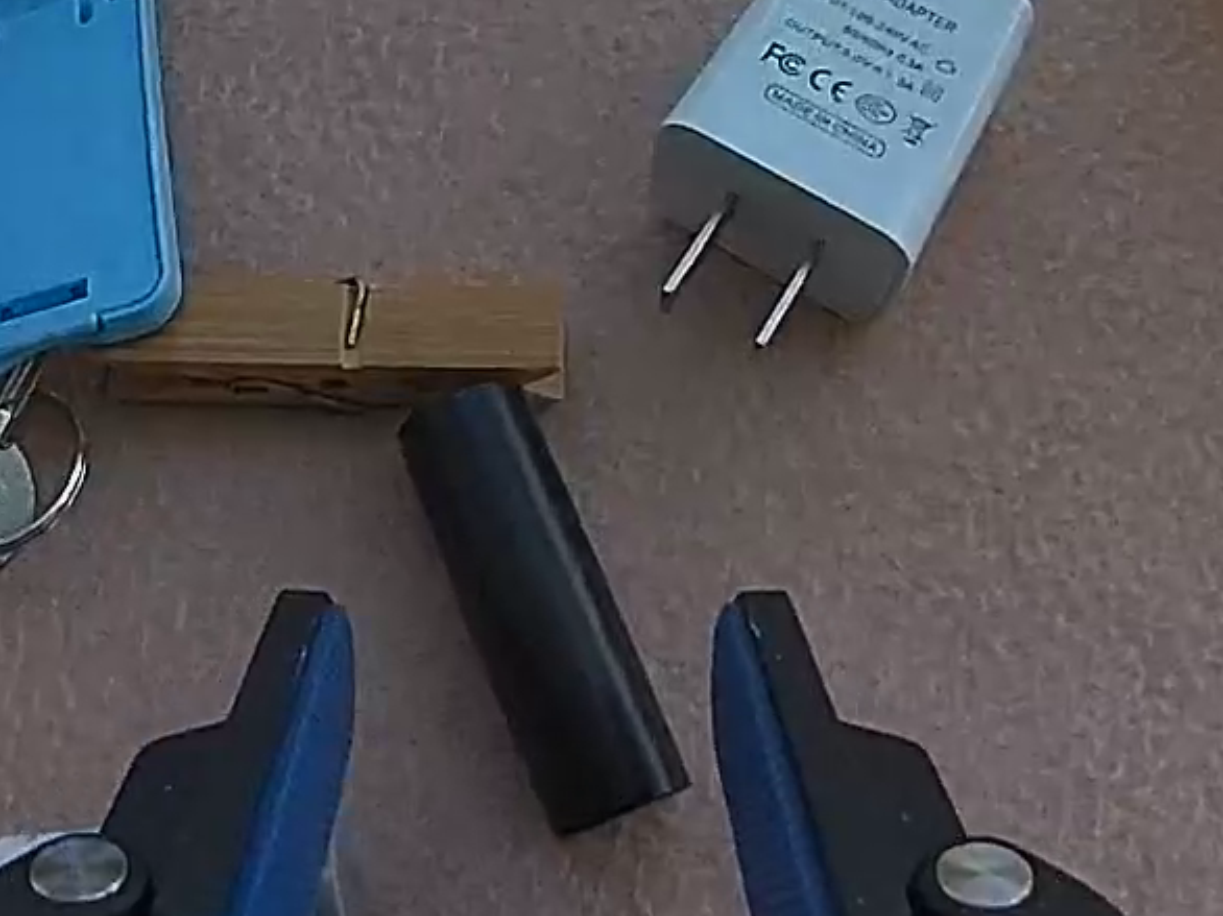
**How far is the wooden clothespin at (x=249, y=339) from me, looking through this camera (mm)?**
155 millimetres

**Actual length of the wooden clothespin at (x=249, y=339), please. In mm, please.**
53 millimetres

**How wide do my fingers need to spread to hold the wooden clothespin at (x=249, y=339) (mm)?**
16 millimetres

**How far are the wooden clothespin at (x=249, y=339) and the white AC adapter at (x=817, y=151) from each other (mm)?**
72 millimetres

